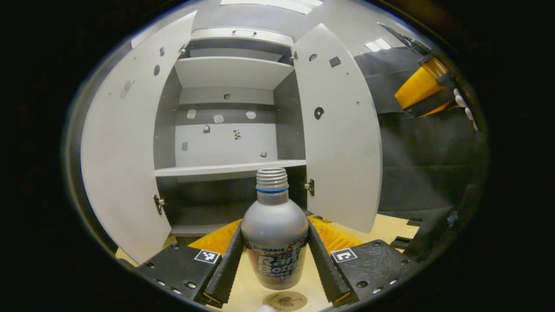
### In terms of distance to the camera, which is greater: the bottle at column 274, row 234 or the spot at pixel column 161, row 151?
the spot at pixel column 161, row 151

